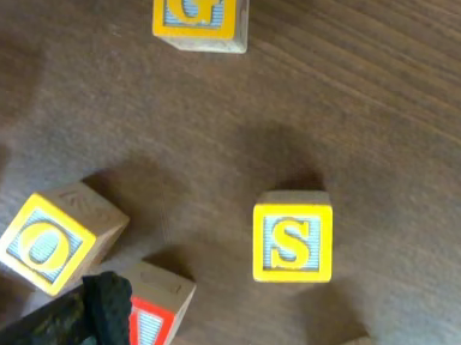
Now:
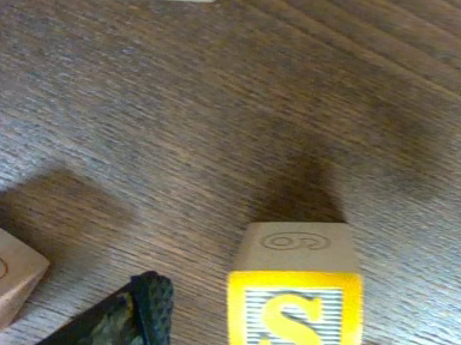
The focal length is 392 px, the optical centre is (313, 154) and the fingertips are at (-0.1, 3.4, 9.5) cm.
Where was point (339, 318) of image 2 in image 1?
[318, 235]
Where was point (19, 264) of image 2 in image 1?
[114, 216]
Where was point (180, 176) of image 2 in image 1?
[219, 161]
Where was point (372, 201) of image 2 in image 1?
[343, 177]
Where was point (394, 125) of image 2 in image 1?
[355, 128]
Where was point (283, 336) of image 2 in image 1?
[285, 247]
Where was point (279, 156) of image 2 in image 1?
[283, 148]
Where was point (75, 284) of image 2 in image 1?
[145, 235]
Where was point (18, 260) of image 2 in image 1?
[113, 214]
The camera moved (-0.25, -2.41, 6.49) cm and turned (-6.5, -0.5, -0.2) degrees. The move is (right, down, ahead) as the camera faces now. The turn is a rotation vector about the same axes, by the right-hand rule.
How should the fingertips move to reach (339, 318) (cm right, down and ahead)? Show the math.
Match in image 1: (318, 235)
Lens distortion: small
With the camera's turn undone = (318, 235) rotated by (6.5, 0.5, 0.2) degrees = (321, 190)
Shift in y = 190 − 318 = -128 px
Pixels from centre = 190 − 154 = 36 px
Depth = (focal length × move down − pixels from centre × move ahead) / shift = (392 × (-2.41) − 36 × 6.49) / (-128) = (-944.72 − 233.64) / (-128) = -1178.36 / (-128) = 9.2 cm
Right of the camera = (x − centre x) × depth / focal length = (339 − 313) × 9.2 / 392 = 0.6 cm
Down from the camera = (y − centre y) × depth / focal length = (318 − 154) × 9.2 / 392 = 3.8 cm
Offset = (right, down, depth) − fingertips = (0.6, 3.8, 9.2) − (-0.1, 3.4, 9.5) = (0.7, 0.4, -0.3) cm
Between the fingers? yes
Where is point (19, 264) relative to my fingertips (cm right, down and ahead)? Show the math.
Match in image 1: (114, 216)
Lens distortion: small
With the camera's turn undone = (114, 216) rotated by (6.5, 0.5, 0.2) degrees = (120, 170)
Shift in x = 120 − 19 = 101 px
Pixels from centre = 120 − 313 = -193 px
Depth = (focal length × move right − pixels from centre × move ahead) / shift = (392 × (-0.25) − (-193) × 6.49) / 101 = (-98 − (-1252.57)) / 101 = 1154.57 / 101 = 11.4 cm
Right of the camera ≈ -8.7 cm
Down from the camera ≈ 3.3 cm
Offset = (right, down, depth) − fingertips = (-8.7, 3.3, 11.4) − (-0.1, 3.4, 9.5) = (-8.6, -0.1, 1.9) cm
Between the fingers? no
